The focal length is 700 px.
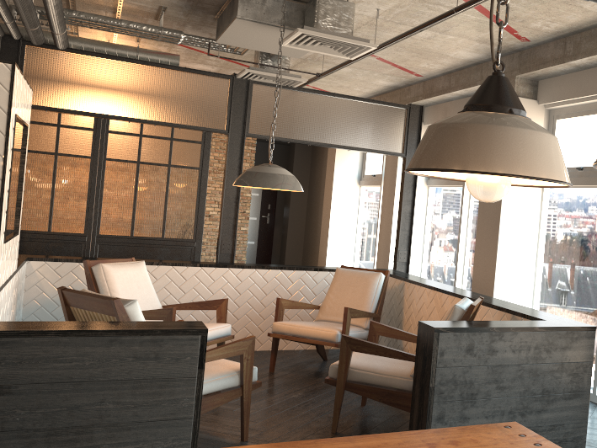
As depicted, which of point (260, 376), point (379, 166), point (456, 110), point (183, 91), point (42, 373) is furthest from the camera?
point (379, 166)

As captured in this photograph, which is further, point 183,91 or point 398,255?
point 398,255

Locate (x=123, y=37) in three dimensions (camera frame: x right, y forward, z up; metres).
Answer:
(-1.80, 8.56, 2.03)

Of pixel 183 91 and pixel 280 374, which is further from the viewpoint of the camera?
pixel 183 91

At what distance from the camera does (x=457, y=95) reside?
8.00 m

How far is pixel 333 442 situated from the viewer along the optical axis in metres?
2.09

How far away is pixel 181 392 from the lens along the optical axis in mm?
3666

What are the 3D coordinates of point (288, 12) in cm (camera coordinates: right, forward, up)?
(-7, 591, 170)

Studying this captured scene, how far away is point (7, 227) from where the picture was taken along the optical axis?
16.6ft

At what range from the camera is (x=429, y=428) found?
3.99 m

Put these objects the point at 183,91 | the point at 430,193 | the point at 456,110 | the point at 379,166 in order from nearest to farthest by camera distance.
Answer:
the point at 183,91 → the point at 456,110 → the point at 430,193 → the point at 379,166

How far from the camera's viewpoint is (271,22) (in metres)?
5.89

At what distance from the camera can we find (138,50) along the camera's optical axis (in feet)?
27.3

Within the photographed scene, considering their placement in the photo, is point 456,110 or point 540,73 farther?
point 456,110

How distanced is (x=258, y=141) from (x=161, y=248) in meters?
6.73

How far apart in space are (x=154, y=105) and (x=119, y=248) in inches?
72.8

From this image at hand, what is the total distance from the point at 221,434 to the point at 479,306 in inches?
73.3

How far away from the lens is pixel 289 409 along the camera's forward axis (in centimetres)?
524

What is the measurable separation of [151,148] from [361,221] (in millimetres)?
4139

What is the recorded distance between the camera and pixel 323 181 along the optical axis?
537 inches

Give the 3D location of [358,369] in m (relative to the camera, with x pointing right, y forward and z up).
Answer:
(0.39, 4.70, -0.95)

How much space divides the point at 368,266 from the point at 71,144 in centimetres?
467

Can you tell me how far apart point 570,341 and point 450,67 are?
4.22m
